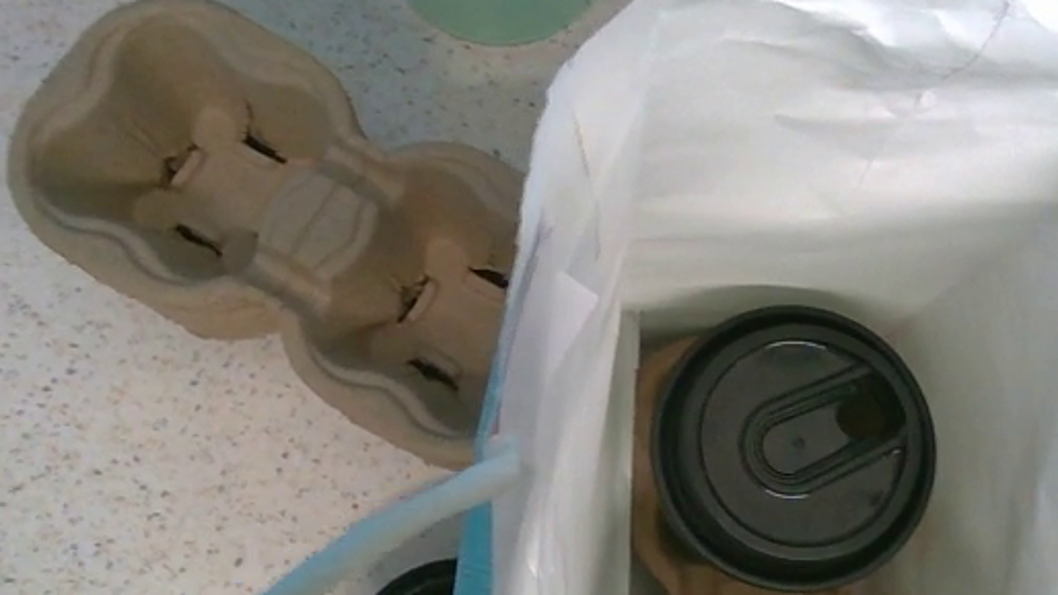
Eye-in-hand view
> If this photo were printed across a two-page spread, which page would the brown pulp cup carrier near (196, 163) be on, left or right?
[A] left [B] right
A
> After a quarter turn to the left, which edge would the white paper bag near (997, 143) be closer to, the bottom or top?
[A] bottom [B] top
B
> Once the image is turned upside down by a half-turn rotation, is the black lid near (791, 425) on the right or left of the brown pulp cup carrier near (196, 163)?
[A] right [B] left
B
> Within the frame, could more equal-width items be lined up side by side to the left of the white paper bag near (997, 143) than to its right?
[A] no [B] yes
B
